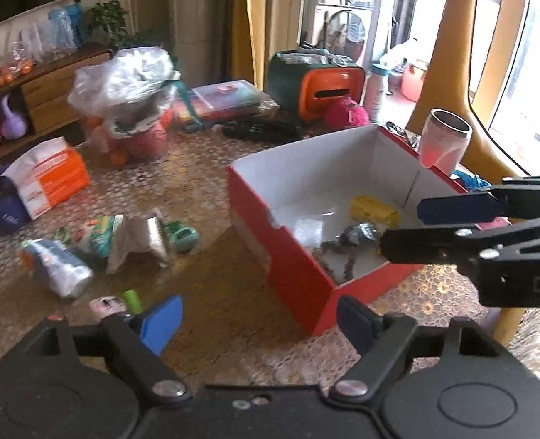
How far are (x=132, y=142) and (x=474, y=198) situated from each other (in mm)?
536

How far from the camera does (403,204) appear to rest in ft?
1.632

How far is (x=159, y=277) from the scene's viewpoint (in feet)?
1.248

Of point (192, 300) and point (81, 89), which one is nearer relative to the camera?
point (192, 300)

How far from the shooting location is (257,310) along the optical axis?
359mm

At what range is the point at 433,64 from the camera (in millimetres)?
819

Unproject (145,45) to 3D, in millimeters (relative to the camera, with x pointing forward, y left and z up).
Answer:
(1407, 674, 963)

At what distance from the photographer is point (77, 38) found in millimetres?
1278

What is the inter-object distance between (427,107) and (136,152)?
90.9cm

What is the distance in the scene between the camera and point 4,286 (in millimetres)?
335

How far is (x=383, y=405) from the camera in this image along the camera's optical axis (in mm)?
52

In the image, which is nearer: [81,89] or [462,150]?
[81,89]

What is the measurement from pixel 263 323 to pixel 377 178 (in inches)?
13.27

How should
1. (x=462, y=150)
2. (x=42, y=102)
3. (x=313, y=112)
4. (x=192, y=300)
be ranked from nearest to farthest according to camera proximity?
(x=192, y=300)
(x=462, y=150)
(x=313, y=112)
(x=42, y=102)

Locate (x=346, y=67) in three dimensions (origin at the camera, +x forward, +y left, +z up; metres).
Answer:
(0.608, -0.168, 0.333)

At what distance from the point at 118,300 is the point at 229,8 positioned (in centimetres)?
155.8

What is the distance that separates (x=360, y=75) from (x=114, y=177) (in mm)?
572

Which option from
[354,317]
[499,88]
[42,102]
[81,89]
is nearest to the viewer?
[354,317]

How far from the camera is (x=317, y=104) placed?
0.638 metres

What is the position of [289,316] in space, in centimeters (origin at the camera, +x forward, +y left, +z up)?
(35.5, -2.4, -11.5)

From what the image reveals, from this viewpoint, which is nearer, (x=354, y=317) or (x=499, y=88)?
(x=354, y=317)

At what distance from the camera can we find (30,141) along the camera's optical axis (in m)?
1.235

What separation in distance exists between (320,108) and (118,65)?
42.5cm
